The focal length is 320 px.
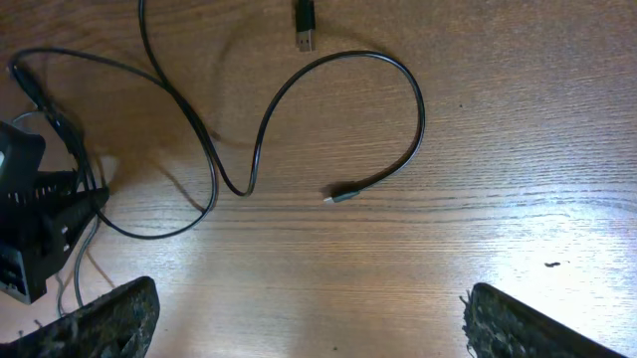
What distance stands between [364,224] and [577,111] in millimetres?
161

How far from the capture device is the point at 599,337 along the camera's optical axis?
262mm

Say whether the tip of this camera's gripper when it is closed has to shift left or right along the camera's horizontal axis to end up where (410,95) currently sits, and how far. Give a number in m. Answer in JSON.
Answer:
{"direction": "right", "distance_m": 0.064}

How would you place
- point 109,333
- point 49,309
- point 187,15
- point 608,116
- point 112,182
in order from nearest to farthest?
point 109,333 < point 608,116 < point 187,15 < point 112,182 < point 49,309

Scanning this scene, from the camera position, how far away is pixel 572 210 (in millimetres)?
225

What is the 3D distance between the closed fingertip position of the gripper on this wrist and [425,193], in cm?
17.3

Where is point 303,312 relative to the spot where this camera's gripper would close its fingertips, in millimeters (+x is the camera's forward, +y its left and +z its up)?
(229, 12, -100)

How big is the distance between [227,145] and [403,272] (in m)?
0.184

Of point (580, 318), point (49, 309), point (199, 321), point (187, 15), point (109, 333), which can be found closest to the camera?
point (109, 333)

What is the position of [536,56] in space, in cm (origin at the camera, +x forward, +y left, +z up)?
(19.3, -13.4, 7.4)

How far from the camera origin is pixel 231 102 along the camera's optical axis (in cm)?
24.9

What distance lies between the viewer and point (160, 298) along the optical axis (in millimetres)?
365

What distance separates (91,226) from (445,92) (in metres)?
0.366

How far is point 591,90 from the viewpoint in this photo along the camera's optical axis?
0.637 feet

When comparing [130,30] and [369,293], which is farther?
[369,293]

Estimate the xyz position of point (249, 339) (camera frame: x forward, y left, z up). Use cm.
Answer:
(36.0, 7.4, -18.1)

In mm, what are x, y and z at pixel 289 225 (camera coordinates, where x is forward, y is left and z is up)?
(283, 23, -41)

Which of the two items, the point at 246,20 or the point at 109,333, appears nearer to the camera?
the point at 109,333

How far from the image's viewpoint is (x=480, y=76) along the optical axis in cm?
20.4

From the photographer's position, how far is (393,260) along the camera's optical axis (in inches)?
10.83

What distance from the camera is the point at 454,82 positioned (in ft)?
0.685

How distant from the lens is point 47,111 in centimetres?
29.0

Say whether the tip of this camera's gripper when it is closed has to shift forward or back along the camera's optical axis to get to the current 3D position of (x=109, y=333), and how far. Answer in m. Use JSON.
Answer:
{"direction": "back", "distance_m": 0.022}

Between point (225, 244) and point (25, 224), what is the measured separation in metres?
0.148

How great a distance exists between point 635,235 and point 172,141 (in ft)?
1.166

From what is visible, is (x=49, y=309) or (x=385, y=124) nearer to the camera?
(x=385, y=124)

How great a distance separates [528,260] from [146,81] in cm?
33.1
